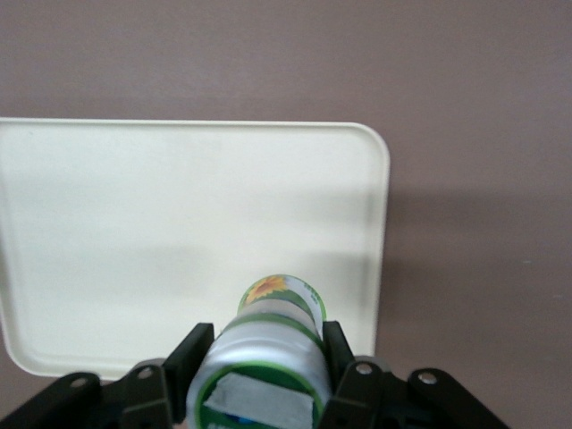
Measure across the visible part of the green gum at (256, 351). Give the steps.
Actual size: about 4.3 cm
Opposite edges: (207, 351), (323, 351)
Apparent size = 323 - 207 = 116 px
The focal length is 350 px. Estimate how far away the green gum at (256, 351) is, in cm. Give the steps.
Distance = focal length * actual size / apparent size = 350 * 4.3 / 116 = 13.0 cm
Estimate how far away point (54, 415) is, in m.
0.088
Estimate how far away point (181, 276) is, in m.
0.345
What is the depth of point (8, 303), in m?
0.364
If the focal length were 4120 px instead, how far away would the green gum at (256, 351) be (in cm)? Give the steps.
Distance = focal length * actual size / apparent size = 4120 * 4.3 / 116 = 152.7 cm
